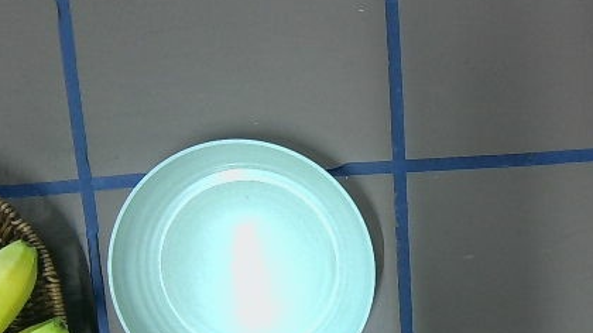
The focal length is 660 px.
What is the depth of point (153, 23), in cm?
48.1
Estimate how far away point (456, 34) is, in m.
0.486
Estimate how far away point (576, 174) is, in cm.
50.5
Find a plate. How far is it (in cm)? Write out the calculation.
Pixel: (240, 258)
Endpoints: (109, 246), (374, 289)
Span in the image = sqrt((374 - 109)**2 + (289 - 246)**2) = 268 px
True span ~ 19.6 cm
Depth = focal length * true span / span in the image = 660 * 19.6 / 268 = 48.3 cm
